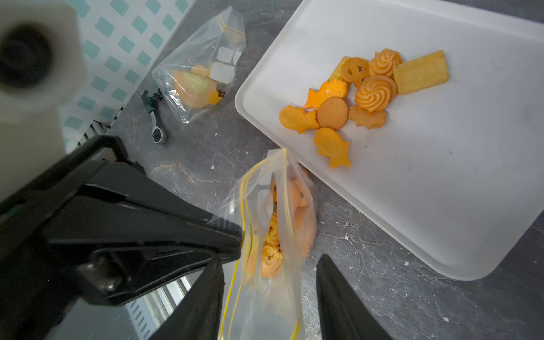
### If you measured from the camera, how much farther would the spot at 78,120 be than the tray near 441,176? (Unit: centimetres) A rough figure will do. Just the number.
29

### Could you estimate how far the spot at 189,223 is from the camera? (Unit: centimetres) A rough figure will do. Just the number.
9

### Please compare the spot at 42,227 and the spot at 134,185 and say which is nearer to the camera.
spot at 42,227

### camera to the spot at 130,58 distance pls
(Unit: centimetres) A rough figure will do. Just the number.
52

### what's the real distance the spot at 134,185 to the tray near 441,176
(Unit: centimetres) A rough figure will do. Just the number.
30

